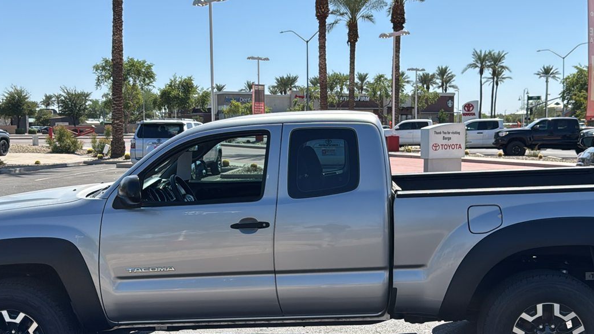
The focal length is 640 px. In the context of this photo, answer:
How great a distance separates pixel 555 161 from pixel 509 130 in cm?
538

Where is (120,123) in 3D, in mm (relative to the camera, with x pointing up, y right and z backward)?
(1964, -8001, -29362)

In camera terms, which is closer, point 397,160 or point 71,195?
point 71,195

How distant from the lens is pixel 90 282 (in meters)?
4.16

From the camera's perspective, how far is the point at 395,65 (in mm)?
39670

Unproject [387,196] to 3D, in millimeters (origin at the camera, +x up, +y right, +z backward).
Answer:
(-192, 579, -4118)

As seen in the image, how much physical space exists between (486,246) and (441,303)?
0.49 metres

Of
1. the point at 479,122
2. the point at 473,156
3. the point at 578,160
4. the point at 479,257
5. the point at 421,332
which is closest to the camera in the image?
the point at 479,257

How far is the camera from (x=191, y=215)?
13.6 feet

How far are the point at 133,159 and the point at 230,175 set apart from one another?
20443 mm

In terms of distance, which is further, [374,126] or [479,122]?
[479,122]

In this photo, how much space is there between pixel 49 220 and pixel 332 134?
1929 millimetres

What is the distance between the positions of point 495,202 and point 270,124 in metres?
1.55

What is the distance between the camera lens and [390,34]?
1486 inches

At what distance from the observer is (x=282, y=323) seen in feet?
14.1

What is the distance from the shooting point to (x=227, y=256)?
4117mm

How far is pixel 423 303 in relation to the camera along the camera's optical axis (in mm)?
4154

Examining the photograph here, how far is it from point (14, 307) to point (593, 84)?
17412 mm

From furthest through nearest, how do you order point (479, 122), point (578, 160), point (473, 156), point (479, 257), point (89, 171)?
point (479, 122), point (473, 156), point (89, 171), point (578, 160), point (479, 257)

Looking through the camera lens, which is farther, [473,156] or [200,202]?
[473,156]

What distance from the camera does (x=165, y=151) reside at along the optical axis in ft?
14.2

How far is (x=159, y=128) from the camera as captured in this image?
2285 centimetres

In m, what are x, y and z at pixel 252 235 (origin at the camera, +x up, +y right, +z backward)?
(-0.44, -0.28, -4.11)
